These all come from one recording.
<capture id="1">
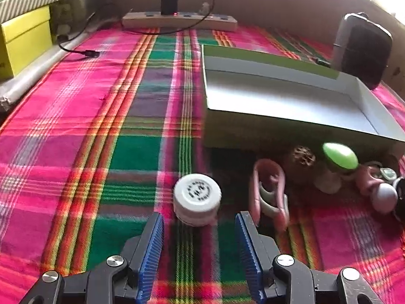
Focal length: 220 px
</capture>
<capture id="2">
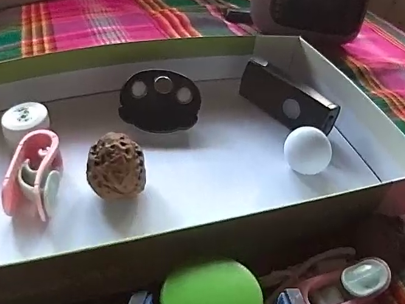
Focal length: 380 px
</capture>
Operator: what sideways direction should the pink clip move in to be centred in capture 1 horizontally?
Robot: left
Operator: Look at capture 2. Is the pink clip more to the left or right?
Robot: left
